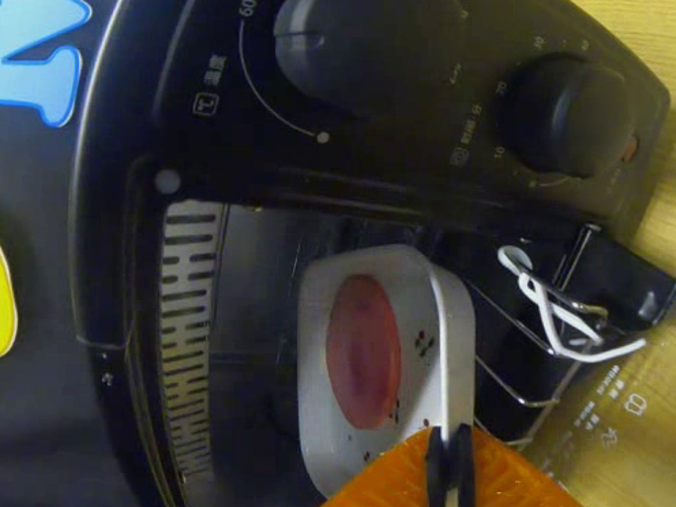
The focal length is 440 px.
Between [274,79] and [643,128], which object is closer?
[274,79]

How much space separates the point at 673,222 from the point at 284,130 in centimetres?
14.9

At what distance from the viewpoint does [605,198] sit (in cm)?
12.9

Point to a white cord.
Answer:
(552, 312)

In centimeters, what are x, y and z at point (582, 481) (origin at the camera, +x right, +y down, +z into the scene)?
(10.6, 12.7, 15.7)

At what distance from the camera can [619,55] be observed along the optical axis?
103 mm

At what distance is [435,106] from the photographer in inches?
3.74

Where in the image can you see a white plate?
(440, 326)

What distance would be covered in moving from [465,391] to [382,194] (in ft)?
0.268

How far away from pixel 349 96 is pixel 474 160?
41 mm

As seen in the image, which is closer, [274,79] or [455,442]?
[274,79]

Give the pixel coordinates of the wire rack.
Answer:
(518,353)

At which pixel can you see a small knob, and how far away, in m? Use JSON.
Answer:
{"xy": [569, 116], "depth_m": 0.090}

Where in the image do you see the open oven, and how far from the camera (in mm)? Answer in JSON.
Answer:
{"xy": [342, 164], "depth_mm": 96}

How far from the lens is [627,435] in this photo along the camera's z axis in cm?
14.0

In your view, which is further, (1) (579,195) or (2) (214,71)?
(1) (579,195)

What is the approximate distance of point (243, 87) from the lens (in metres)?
0.082

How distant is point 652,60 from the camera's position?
0.463 feet

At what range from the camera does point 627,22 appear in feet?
0.499

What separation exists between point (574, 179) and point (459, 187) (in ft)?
0.137

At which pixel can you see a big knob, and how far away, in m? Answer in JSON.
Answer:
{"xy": [370, 33], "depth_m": 0.076}

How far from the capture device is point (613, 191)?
128mm

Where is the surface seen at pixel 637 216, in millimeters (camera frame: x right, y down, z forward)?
(119, -18, 147)
